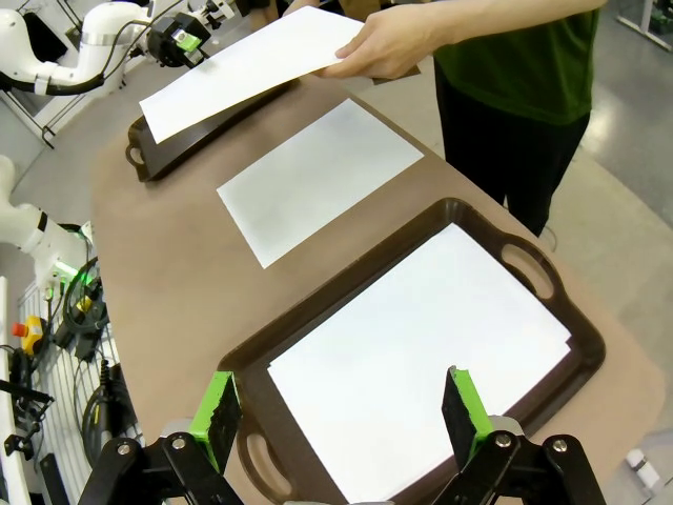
Pixel (326, 406) closer than 90 cm to the lens? Reply YES or NO.

YES

How far from the camera would you say pixel (516, 259) is (cm)?

42.3 cm

How far is pixel (424, 81) from me, looking through this camera (cm)?

187.9 cm

Camera-wise, pixel (632, 123) or pixel (75, 258), which is closer?

pixel (75, 258)

i need the depth for pixel (623, 78)
(Unit: cm)

155.1 cm

